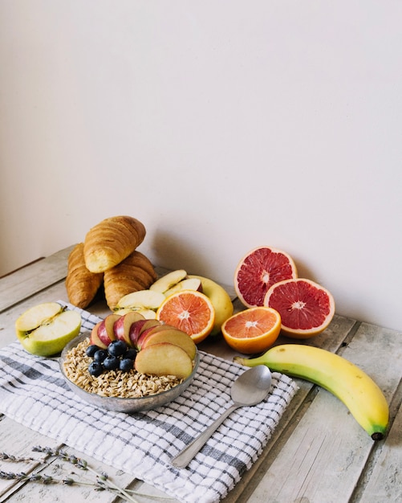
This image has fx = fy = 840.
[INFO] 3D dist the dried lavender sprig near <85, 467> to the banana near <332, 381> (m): 0.289
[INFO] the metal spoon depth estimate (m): 0.914
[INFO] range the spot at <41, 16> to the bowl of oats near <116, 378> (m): 0.616
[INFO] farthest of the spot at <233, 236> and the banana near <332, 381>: spot at <233, 236>
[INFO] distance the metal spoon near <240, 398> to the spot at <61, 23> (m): 0.633
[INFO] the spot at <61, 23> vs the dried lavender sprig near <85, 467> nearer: dried lavender sprig near <85, 467>
